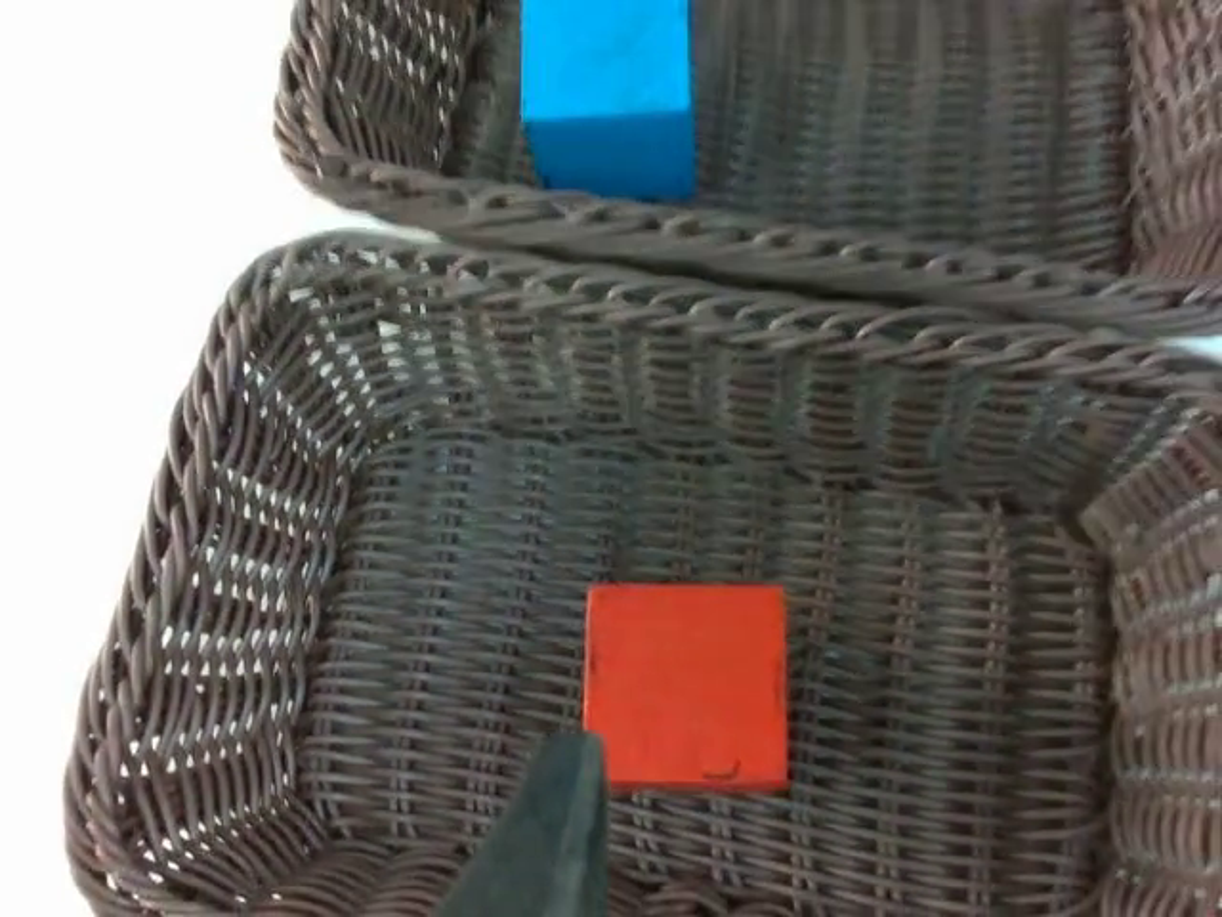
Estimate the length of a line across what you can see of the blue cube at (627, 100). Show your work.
Physical span: about 5.0 cm
Edge pixels: (520, 100), (692, 100)
Span in pixels = 692 - 520 = 172 px
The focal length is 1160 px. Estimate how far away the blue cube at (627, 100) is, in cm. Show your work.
Distance = focal length * physical span / span in pixels = 1160 * 5.0 / 172 = 33.7 cm
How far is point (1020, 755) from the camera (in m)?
0.326
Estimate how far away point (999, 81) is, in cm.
39.0
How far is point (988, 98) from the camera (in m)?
0.388
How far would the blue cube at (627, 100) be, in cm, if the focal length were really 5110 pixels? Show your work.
Distance = focal length * physical span / span in pixels = 5110 * 5.0 / 172 = 148.5 cm
